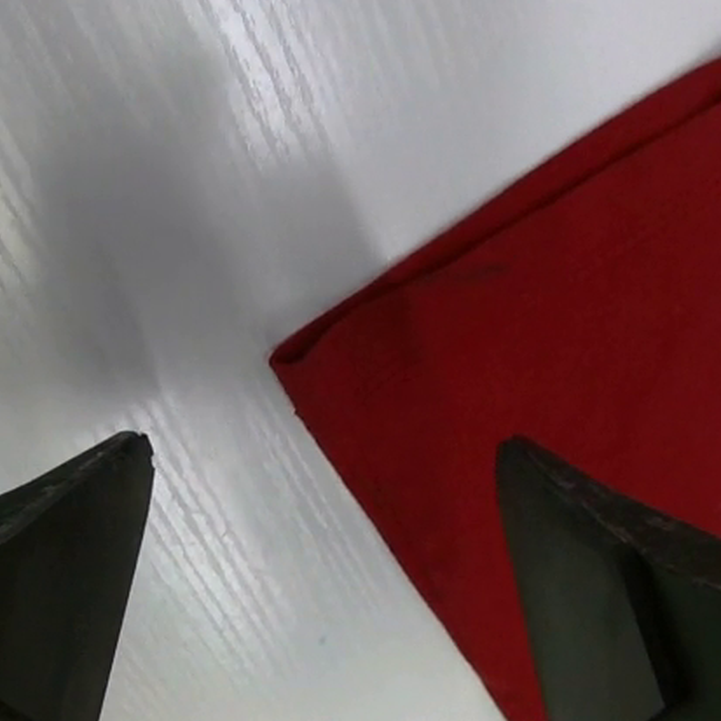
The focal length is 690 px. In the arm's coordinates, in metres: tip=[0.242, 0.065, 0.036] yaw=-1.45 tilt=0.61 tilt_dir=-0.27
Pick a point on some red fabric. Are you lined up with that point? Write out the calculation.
Red fabric: at (672, 309)
Where the gripper would land if it went straight down: (301, 409)
Offset right in the picture ≈ 0.104 m
Offset up in the picture ≈ 0.020 m
Picture right, in the arm's axes = (cos(yaw), sin(yaw)) = (cos(-1.45), sin(-1.45)) = (0.121, -0.993)
Picture up, in the arm's axes = (-sin(yaw), cos(yaw)) = (0.993, 0.121)
Move = offset right × picture right + offset up × picture up = 0.104 × (0.121, -0.993) + 0.020 × (0.993, 0.121) = (0.032, -0.101) m
New position = tip + move = (0.242, 0.065) + (0.032, -0.101) = (0.274, -0.036) m
Length of the move = √(0.032² + (-0.101)²) = 0.106 m
Lined up (within 0.02 m)? 0.106 ≥ 0.02, so no
